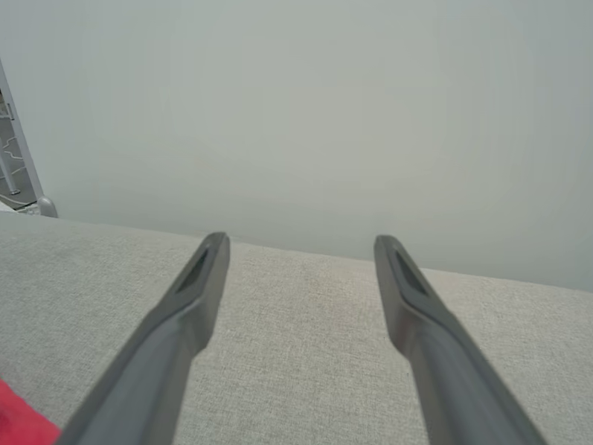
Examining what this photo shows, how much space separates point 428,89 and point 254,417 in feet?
1.406

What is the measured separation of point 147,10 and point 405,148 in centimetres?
40.7

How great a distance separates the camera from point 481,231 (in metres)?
0.556

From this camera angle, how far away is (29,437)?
0.217 m

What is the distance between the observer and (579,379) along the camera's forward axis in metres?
0.297

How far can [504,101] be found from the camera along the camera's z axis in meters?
0.467

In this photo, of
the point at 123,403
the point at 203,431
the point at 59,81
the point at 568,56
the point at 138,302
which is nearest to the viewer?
the point at 123,403

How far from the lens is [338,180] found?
0.556 metres

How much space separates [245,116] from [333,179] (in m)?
0.162

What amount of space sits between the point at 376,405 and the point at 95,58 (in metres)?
0.586

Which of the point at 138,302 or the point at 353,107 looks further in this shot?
the point at 353,107

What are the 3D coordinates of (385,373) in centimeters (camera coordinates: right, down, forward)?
(6.9, 11.6, 28.8)

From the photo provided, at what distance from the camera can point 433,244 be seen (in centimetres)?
58.1

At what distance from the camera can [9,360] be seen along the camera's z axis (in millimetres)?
280

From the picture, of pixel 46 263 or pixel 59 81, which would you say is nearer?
pixel 46 263

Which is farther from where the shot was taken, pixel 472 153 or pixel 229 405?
pixel 472 153

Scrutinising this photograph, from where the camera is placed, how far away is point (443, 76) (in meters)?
0.465

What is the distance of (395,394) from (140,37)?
0.542 m

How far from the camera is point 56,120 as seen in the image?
59.2cm

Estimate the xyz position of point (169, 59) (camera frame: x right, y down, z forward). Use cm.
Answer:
(-18.3, -23.6, 51.5)

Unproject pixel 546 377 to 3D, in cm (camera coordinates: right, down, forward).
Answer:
(20.0, 12.4, 29.6)

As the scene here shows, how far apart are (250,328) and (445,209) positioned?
0.364 metres

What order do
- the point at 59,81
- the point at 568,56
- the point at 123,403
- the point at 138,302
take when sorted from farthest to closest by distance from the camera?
the point at 59,81 → the point at 568,56 → the point at 138,302 → the point at 123,403
